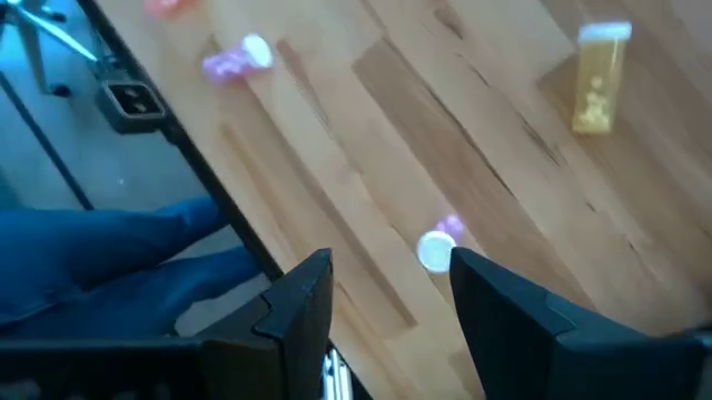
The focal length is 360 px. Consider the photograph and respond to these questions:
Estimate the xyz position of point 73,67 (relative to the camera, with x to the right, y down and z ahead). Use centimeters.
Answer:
(-128.3, -59.1, 157.8)

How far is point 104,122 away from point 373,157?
177.3 cm

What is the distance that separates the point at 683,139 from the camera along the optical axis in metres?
0.233

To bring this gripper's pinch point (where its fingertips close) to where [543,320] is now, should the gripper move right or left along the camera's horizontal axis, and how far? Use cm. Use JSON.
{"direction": "right", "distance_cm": 2.1}

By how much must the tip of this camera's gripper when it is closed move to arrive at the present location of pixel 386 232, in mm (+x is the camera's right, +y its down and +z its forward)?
(10, 10, 212)

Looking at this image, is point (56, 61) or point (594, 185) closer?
point (594, 185)

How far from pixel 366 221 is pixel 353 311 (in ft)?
0.309

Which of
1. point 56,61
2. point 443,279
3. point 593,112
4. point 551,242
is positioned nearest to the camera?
point 593,112

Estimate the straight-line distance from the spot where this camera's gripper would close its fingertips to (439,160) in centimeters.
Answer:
19.6

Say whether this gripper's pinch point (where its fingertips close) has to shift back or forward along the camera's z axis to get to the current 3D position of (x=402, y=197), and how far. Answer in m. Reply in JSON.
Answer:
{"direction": "forward", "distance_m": 0.200}

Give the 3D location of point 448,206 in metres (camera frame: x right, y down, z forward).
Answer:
(0.070, 0.005, 0.297)

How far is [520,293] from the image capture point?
74 millimetres

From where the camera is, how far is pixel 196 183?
58.19 inches

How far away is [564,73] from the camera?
0.813 feet

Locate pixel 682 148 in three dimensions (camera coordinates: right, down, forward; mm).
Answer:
(210, -34, 234)

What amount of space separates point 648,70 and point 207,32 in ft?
1.180

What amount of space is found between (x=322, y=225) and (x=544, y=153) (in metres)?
0.198

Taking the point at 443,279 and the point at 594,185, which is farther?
the point at 443,279

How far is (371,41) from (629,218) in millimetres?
233

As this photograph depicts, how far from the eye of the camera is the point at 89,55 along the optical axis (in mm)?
1449

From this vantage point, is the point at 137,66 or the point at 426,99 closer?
the point at 426,99

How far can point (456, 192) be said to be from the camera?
292 mm

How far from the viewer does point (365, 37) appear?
0.952 feet

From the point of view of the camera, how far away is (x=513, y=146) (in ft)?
0.885

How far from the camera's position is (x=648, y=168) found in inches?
9.57

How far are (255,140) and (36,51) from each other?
5.998 ft

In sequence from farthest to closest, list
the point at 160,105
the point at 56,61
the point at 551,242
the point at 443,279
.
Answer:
1. the point at 56,61
2. the point at 160,105
3. the point at 443,279
4. the point at 551,242
